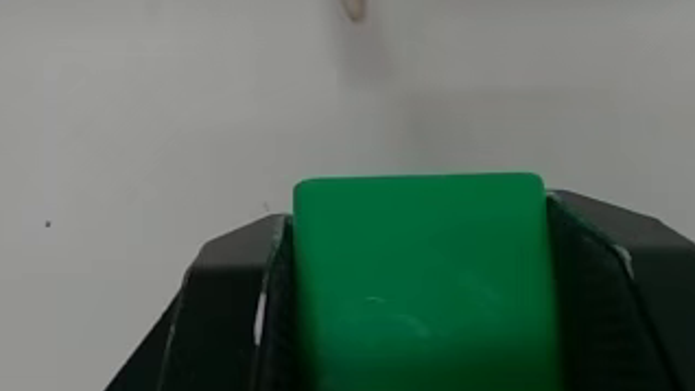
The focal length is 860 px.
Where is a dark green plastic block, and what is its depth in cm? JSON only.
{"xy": [420, 309], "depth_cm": 8.5}
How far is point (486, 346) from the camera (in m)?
0.084
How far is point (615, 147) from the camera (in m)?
0.127
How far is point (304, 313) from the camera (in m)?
0.086
